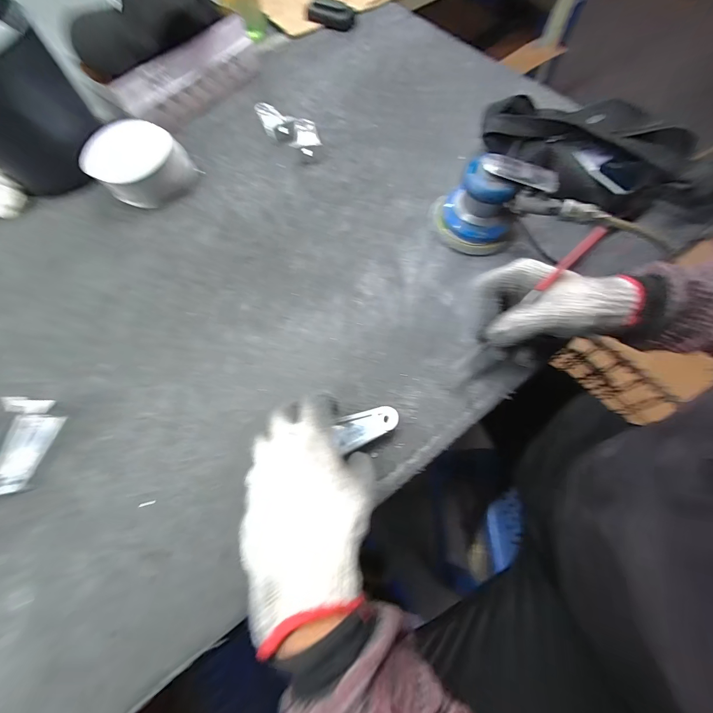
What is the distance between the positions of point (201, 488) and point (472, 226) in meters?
0.448

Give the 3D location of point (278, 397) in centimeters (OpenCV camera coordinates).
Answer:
(-8.9, 4.6, 36.9)

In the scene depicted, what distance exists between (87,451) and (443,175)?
1.972 ft

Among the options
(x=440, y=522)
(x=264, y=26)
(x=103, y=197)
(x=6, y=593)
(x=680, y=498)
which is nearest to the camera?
(x=680, y=498)

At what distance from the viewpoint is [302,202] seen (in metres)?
0.491

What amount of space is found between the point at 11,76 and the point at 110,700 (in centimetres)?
69.1

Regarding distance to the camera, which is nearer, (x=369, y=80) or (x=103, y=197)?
(x=103, y=197)

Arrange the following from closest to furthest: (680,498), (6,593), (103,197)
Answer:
(680,498), (6,593), (103,197)

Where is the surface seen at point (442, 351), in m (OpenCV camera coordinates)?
(0.104, -0.006, 0.385)

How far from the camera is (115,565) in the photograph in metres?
0.315

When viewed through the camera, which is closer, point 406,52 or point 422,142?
point 422,142

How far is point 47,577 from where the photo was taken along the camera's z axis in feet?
1.032

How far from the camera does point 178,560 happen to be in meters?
0.317

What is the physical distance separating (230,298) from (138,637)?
1.156 feet

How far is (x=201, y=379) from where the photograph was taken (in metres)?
0.384

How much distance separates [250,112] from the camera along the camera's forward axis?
0.564m

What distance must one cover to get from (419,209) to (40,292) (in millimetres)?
543

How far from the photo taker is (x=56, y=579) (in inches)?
12.34

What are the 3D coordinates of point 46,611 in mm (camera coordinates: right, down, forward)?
(-284, 233, 304)

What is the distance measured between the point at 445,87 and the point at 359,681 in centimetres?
81.1

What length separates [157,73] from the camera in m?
0.505

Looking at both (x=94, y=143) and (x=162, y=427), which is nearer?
(x=162, y=427)

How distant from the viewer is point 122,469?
348mm
